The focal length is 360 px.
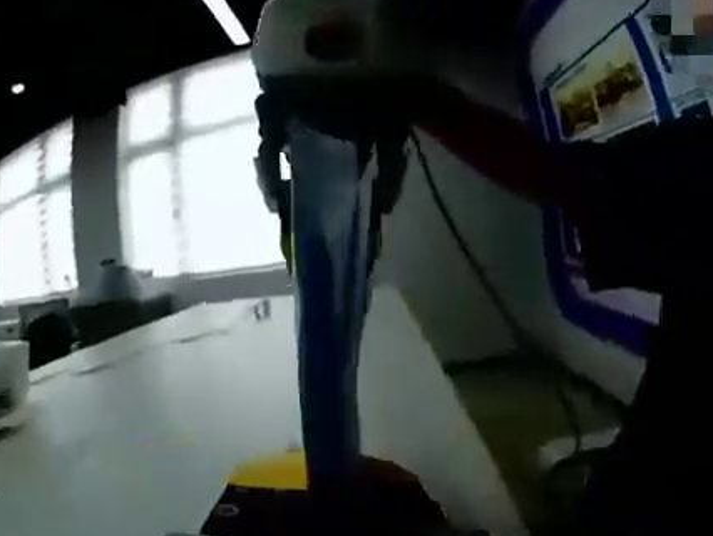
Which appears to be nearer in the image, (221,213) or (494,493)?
(494,493)

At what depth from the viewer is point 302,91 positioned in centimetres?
16.8

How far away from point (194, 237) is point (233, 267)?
1.322 ft

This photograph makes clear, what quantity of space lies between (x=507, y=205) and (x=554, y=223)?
0.399 metres

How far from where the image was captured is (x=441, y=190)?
2.386m

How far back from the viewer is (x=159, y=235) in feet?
8.241

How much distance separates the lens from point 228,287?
8.177ft

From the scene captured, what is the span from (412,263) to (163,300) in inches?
73.59

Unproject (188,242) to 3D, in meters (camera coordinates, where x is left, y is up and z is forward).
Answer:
(1.290, 0.213, 2.505)

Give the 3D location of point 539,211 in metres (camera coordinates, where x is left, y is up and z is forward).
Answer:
(-1.339, 0.415, 2.302)

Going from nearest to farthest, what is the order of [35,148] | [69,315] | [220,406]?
[220,406]
[69,315]
[35,148]

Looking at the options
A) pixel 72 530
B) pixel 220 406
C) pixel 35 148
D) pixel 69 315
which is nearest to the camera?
pixel 72 530

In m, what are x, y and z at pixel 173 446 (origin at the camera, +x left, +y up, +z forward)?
(0.258, -0.255, 0.408)

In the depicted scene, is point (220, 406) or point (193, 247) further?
point (193, 247)

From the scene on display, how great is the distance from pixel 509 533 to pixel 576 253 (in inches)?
80.01

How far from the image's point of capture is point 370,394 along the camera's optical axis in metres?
0.573

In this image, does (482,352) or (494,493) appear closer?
(494,493)

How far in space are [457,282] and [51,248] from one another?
3760 mm

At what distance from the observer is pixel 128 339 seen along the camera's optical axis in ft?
3.812

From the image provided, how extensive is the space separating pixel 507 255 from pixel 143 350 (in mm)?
2283

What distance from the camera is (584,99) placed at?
1.421 meters

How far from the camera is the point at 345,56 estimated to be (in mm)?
154

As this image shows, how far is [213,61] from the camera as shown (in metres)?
2.431
